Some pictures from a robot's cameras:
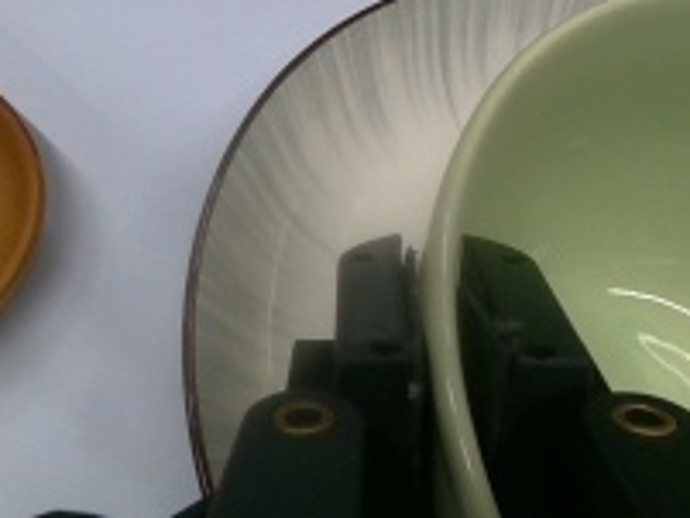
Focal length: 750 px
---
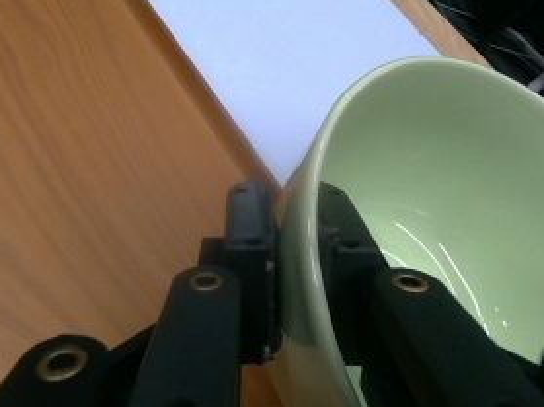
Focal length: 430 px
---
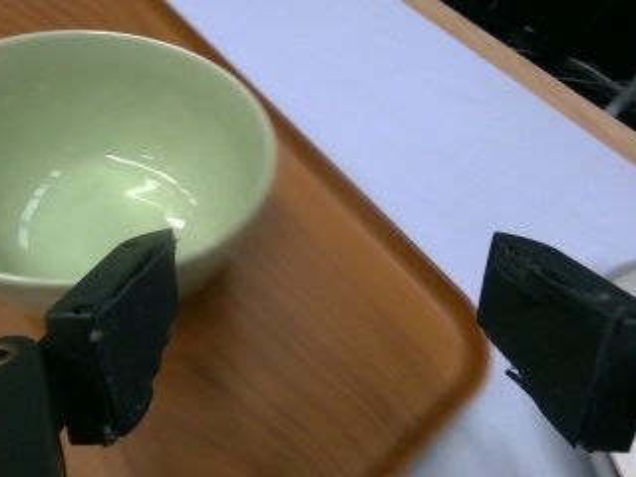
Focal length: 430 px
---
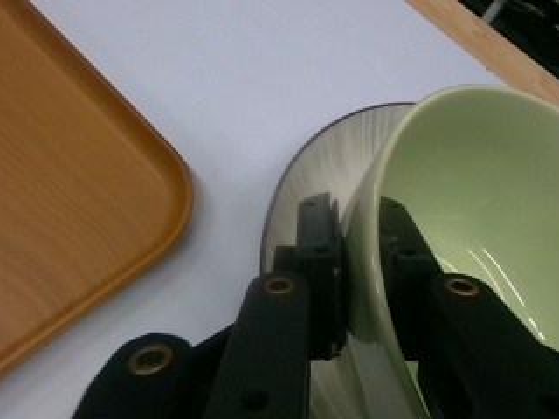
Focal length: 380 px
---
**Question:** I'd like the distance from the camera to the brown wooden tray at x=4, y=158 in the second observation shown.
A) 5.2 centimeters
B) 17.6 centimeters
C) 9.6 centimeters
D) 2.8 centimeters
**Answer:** B

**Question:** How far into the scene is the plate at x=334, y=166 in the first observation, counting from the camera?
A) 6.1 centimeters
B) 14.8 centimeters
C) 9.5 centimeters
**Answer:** B

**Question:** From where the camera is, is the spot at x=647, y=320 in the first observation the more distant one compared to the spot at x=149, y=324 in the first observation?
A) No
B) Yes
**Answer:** B

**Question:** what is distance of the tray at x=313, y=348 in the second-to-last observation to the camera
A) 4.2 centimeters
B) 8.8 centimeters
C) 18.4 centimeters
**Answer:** C

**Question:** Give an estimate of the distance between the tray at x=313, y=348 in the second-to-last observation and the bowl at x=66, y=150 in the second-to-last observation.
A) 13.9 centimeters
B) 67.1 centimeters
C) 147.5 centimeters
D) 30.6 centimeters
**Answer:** A

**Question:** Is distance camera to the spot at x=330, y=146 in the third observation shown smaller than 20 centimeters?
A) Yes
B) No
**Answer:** B

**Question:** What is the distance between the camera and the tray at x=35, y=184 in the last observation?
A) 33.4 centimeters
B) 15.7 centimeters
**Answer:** B

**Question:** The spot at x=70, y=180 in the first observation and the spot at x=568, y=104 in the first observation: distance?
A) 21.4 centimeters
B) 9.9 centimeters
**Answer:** B

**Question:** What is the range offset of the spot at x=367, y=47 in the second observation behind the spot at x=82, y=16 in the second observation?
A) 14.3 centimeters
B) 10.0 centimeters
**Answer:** B

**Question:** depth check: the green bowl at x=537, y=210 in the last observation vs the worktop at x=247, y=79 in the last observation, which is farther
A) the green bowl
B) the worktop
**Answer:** B

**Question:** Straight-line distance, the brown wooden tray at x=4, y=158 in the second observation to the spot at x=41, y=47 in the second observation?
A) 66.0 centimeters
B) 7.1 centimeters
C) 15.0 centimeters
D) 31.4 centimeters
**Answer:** B

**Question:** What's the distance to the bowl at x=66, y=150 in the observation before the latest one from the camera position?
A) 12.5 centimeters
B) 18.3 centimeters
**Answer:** B

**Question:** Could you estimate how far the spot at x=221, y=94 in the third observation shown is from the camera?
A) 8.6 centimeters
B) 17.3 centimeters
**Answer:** B

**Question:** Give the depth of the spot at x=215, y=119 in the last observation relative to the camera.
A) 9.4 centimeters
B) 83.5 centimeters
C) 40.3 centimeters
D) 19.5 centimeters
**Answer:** D

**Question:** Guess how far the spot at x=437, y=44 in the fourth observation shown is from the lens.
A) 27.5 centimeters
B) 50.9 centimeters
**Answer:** A

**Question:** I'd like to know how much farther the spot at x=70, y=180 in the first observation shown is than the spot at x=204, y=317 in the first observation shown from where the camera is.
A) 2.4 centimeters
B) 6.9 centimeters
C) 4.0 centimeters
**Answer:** C

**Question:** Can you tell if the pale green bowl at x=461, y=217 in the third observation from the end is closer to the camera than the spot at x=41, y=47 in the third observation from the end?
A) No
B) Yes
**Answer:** B

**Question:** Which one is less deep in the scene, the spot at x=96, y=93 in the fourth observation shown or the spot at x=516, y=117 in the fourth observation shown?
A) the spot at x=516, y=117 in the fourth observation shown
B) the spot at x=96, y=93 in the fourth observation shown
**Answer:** A

